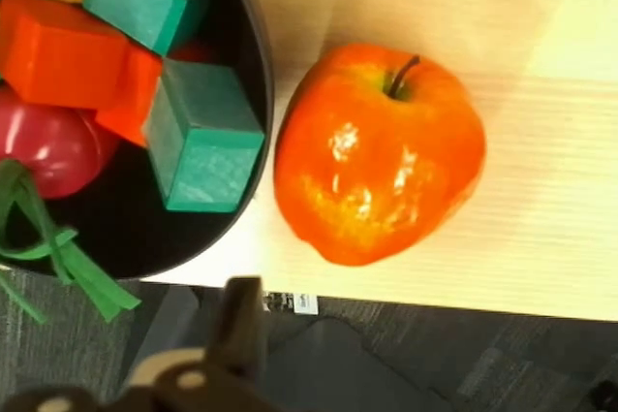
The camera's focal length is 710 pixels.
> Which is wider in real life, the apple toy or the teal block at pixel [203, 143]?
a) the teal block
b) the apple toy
b
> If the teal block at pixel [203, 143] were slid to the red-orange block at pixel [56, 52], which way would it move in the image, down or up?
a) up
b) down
a
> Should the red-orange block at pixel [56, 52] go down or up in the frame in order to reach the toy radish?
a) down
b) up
a
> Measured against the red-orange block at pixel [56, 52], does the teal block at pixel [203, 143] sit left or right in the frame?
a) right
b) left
a
